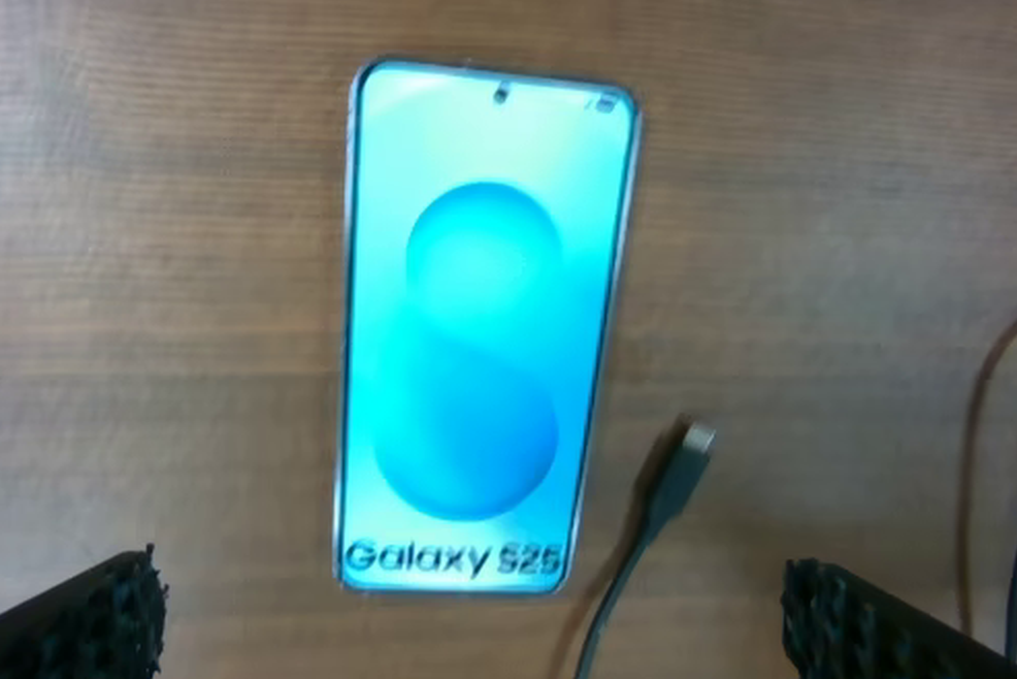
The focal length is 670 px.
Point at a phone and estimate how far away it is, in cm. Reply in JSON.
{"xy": [491, 155], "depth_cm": 16.4}
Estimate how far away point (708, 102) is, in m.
0.18
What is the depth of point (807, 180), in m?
0.19
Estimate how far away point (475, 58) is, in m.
0.17
